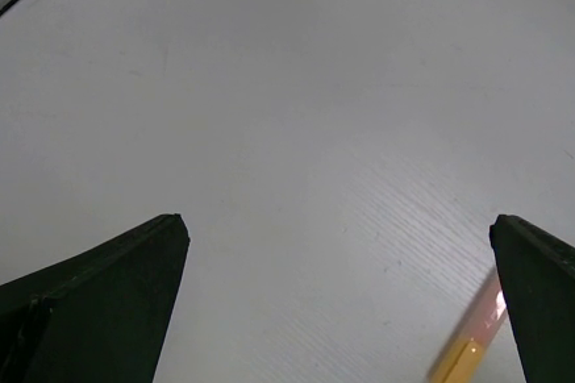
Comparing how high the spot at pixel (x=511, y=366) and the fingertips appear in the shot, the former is lower.
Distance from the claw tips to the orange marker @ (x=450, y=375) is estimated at 27.0 cm.
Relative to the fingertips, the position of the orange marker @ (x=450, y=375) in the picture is lower.
